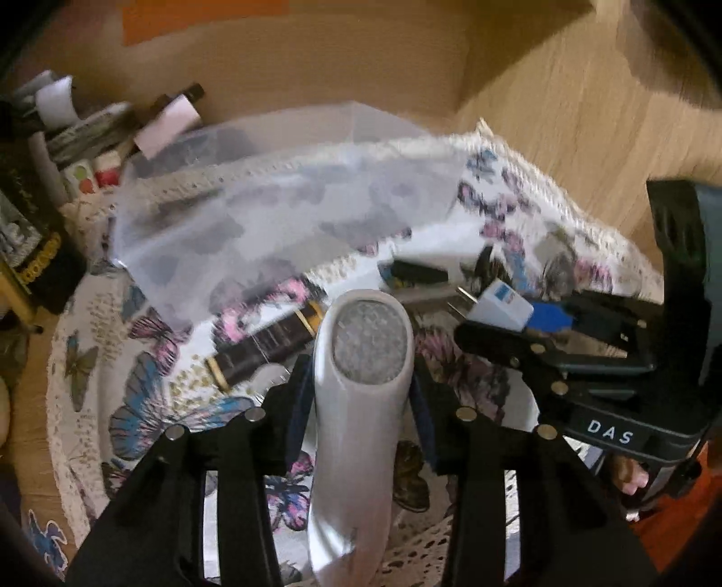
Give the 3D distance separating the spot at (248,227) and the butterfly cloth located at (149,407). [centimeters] Roughly 12.1 centimeters
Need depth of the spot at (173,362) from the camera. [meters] Roughly 0.137 meters
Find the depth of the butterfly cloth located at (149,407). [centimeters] Roughly 11.7 centimeters
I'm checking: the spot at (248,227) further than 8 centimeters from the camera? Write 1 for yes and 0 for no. 1
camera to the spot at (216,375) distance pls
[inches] Roughly 5.4 inches
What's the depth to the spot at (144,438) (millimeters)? Roughly 104 millimeters
